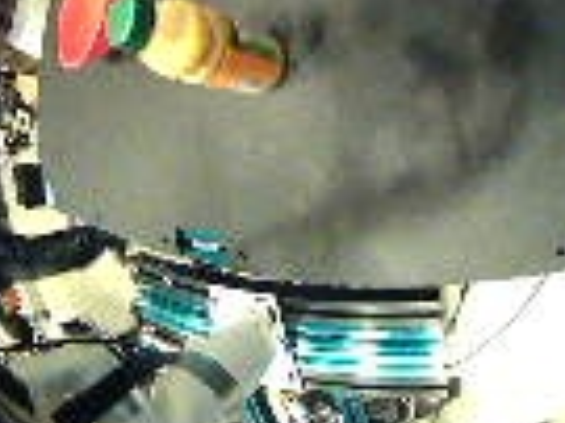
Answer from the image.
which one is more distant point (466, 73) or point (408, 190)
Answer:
point (408, 190)
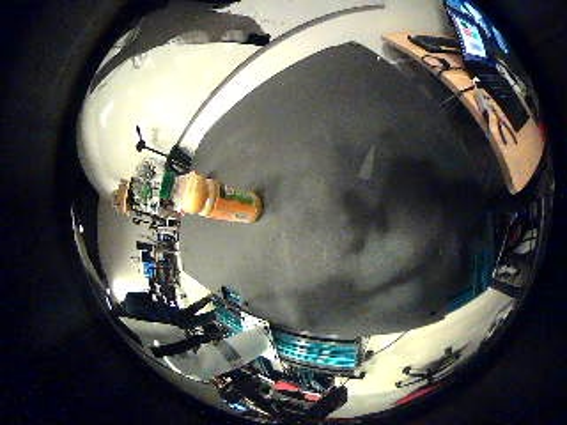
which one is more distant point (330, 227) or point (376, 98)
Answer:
point (376, 98)
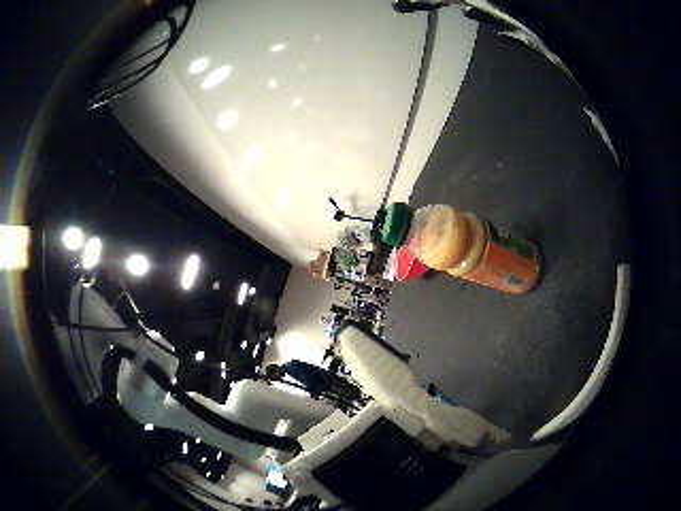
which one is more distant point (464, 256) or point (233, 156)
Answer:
point (233, 156)
